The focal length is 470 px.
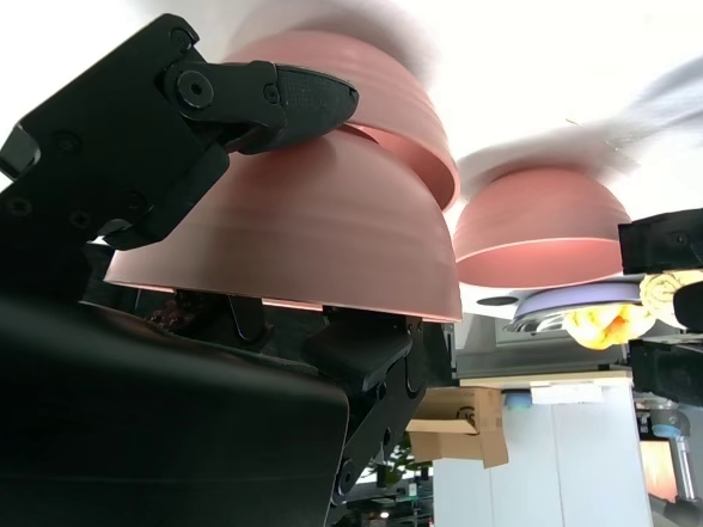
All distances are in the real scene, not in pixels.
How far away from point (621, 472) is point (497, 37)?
77.17 inches

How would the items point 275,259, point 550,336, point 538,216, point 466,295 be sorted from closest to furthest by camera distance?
point 275,259
point 538,216
point 466,295
point 550,336

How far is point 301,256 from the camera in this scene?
111mm

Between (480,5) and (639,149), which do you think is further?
(639,149)

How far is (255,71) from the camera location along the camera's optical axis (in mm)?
93

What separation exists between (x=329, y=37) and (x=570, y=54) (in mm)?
108

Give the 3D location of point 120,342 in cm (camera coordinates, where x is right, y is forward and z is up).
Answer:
(-3.0, 6.2, -1.0)

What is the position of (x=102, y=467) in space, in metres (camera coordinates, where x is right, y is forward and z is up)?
(-0.031, 0.058, -0.025)

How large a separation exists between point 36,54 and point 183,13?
0.246 feet

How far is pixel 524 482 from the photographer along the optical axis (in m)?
1.951

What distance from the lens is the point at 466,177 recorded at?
308 millimetres

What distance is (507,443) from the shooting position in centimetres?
202.5

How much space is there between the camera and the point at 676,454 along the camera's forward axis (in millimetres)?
1805

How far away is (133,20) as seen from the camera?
18.8 cm

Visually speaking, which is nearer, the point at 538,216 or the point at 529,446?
the point at 538,216

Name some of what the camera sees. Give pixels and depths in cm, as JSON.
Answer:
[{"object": "held bowl", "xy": [294, 243], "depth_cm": 11.2}]

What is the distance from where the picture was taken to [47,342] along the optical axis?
5.6 cm

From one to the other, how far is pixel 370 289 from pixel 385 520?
18.467 ft
